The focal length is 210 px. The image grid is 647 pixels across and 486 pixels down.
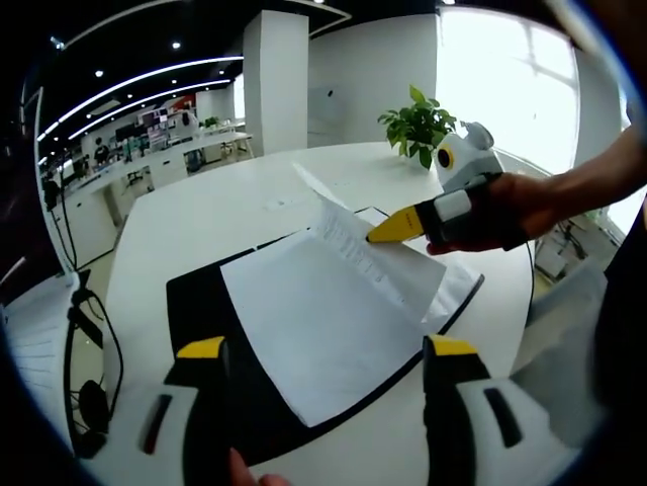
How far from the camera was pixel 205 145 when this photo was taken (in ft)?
5.958

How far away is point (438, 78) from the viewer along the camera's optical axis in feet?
5.438

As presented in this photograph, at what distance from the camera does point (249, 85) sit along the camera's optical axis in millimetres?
2215

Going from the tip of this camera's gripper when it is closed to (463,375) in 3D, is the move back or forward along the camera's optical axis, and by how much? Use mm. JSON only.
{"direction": "back", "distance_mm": 55}

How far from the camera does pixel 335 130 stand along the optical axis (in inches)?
120.40

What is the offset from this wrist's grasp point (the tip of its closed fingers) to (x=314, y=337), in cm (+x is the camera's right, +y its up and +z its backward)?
(-1.7, -5.5, -12.3)

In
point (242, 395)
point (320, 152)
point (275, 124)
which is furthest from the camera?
point (275, 124)

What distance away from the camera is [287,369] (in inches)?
8.06

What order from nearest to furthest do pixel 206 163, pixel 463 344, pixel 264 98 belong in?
pixel 463 344
pixel 264 98
pixel 206 163

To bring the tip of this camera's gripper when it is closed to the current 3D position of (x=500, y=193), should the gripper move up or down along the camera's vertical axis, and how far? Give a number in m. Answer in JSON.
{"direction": "up", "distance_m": 0.107}

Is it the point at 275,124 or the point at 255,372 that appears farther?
the point at 275,124

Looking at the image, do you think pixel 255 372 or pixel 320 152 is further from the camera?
pixel 320 152

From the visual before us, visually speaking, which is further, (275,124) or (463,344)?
(275,124)

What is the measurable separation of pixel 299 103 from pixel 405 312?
3050 millimetres

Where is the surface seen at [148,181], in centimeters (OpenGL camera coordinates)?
(-386.1, 132.8, -327.9)

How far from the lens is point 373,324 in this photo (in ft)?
0.820

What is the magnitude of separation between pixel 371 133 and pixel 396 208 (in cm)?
260.3

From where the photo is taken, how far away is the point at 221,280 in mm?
314

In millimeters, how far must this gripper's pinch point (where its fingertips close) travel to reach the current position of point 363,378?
124

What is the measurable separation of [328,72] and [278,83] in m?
1.044

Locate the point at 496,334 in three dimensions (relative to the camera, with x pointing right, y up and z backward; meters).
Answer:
(0.254, -0.136, -0.218)

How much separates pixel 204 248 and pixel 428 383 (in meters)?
0.431

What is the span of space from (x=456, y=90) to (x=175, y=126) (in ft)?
15.652

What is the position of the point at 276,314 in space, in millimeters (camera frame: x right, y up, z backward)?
(-65, -95, -266)

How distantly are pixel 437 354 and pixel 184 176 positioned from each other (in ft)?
7.870

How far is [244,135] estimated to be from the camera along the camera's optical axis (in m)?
2.132

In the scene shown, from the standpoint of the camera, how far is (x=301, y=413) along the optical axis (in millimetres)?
162
